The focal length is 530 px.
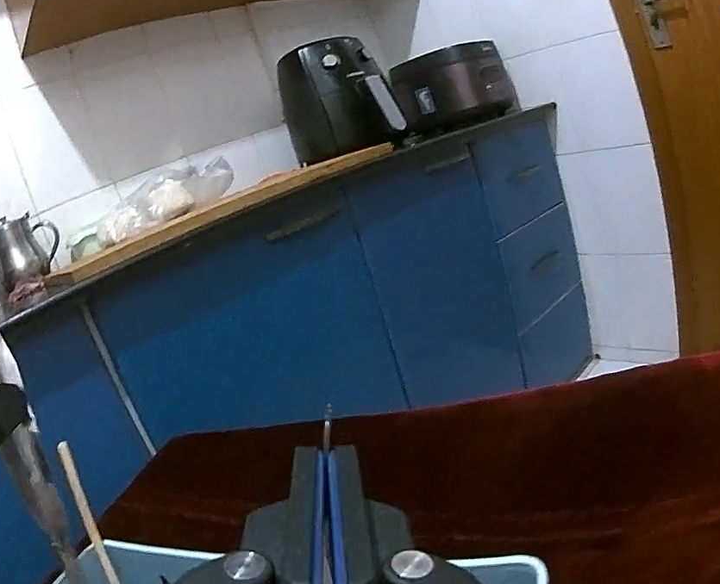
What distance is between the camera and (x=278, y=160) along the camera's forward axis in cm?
138.4

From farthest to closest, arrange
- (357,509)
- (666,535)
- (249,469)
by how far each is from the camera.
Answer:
(249,469), (666,535), (357,509)

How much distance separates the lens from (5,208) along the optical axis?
0.94 metres

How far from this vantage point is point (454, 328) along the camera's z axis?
109.1 cm

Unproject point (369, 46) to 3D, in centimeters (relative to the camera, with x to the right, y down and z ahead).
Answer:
(4.2, -80.1, 159.1)

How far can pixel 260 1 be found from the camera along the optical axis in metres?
1.33

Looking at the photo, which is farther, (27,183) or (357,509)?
(27,183)

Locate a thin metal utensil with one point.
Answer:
(326, 423)

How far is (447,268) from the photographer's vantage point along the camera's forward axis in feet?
3.51

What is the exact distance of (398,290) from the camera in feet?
3.23

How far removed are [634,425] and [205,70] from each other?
127.5 cm

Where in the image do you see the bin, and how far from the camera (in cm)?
[526,578], 13.7 cm

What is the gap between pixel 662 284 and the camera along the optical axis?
129.1cm

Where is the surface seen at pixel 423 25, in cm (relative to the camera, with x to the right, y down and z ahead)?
(20.7, -82.4, 148.0)

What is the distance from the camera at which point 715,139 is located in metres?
1.01

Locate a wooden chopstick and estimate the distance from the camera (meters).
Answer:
[89,518], 0.189 meters

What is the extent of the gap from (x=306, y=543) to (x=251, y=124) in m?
1.37

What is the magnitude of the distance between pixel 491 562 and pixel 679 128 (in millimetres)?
1281

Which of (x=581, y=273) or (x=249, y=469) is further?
(x=581, y=273)

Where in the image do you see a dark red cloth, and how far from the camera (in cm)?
[619,487], 27.7 cm

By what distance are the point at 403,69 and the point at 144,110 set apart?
0.66 m
